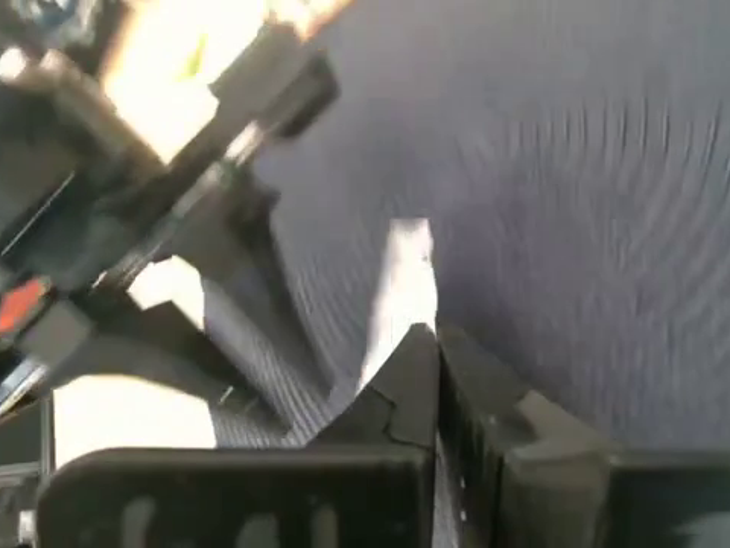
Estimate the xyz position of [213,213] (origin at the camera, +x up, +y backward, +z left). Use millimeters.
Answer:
(18, -153, 46)

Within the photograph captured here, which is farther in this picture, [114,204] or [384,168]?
[384,168]

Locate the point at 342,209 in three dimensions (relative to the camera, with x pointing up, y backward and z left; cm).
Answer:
(2.6, -20.1, 0.9)

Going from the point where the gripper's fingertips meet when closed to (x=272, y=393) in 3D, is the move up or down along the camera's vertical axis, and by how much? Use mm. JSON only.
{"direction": "down", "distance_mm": 26}

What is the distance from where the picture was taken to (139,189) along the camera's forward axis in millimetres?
151

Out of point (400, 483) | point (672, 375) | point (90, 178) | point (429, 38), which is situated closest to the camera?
point (400, 483)

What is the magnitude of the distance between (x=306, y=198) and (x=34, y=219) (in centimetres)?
10.6

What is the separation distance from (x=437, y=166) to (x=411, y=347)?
3.68 inches

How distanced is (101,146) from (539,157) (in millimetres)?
122

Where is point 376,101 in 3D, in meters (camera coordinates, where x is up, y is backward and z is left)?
(0.068, -0.195, -0.005)

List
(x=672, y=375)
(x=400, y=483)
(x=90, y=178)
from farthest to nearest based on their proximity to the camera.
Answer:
(x=90, y=178) > (x=672, y=375) > (x=400, y=483)

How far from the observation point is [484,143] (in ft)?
0.502

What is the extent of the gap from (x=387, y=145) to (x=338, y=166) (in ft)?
0.095

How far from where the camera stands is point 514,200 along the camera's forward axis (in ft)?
0.466

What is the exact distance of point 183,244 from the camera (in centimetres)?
15.5

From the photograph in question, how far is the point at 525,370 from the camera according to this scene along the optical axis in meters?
0.131

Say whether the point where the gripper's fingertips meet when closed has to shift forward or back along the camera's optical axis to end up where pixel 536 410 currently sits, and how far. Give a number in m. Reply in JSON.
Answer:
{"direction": "back", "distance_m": 0.043}

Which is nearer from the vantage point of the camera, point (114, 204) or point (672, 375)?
point (672, 375)

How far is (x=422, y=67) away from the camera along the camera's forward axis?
17.9 cm

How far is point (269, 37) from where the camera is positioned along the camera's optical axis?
13.5 cm

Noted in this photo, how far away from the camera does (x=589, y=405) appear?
0.117 m

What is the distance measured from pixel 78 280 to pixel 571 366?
0.148 m

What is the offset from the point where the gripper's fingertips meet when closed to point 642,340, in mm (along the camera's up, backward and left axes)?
(3, -2, -49)

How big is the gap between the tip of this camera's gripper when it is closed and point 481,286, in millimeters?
45

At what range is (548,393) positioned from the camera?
12.6 centimetres

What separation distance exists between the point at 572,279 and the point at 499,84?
67mm

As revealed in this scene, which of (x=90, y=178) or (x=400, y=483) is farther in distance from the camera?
(x=90, y=178)
